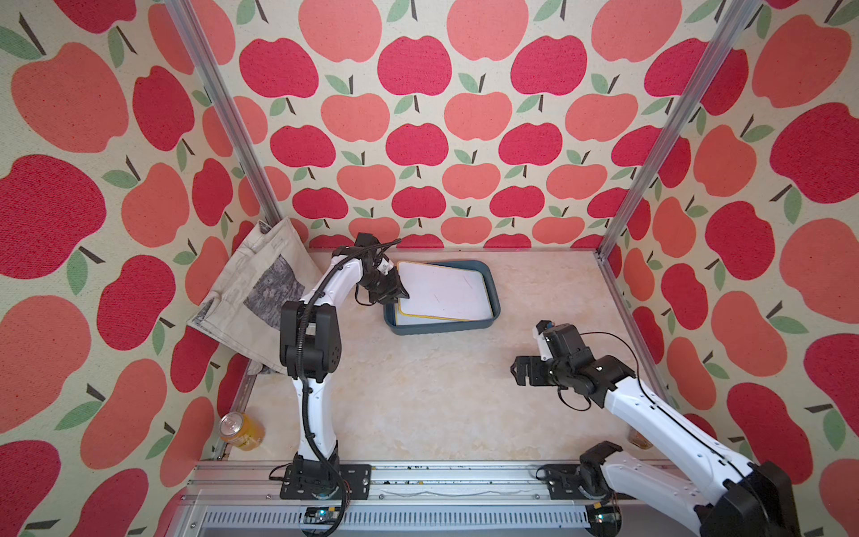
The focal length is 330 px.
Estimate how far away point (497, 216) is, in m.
1.17
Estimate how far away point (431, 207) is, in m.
1.14
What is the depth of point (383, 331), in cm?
100.1
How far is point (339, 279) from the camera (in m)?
0.65
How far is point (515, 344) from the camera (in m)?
0.99
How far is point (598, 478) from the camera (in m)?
0.66
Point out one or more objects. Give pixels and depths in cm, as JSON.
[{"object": "beige printed tote bag", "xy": [278, 272], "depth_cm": 90.6}, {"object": "orange drink can", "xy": [247, 432], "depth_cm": 74.1}]
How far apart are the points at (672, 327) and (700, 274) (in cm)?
17.3
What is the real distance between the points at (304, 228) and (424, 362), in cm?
66.1
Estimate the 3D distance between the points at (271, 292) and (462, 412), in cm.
61.3
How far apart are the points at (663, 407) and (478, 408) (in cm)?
45.4
